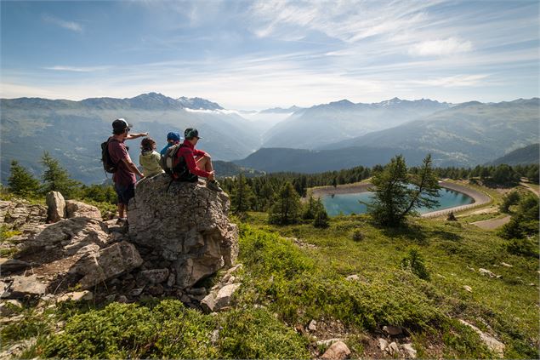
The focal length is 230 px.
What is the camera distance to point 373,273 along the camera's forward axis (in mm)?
11633

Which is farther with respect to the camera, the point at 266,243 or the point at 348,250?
the point at 348,250

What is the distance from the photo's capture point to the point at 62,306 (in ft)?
18.6

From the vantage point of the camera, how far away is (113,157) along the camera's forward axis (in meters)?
8.49

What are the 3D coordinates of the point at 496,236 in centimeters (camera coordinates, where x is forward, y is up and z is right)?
(2705, -666, 2686)

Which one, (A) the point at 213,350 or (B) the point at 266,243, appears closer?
(A) the point at 213,350

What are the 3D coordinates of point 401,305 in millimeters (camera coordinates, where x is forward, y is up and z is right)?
(8367, -4623, 4841)

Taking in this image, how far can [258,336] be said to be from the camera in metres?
5.98

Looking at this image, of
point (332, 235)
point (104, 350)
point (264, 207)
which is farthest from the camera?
point (264, 207)

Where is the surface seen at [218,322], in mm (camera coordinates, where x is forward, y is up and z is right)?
(6230, -3907, -1395)

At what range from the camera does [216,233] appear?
831cm

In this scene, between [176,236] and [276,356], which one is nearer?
[276,356]

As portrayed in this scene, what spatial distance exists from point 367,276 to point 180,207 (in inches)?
364

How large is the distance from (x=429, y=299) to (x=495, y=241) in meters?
21.3

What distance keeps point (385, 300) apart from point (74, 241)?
37.0 ft

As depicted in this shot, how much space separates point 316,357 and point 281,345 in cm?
103

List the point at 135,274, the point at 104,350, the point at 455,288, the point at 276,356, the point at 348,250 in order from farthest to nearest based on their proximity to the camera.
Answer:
the point at 348,250 > the point at 455,288 > the point at 135,274 > the point at 276,356 > the point at 104,350

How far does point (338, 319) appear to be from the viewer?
7.59m

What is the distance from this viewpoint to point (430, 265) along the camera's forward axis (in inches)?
669

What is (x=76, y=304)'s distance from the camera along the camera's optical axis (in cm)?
583

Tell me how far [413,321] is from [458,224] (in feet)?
112

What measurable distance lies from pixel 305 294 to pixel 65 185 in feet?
140

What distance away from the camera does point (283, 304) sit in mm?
7734
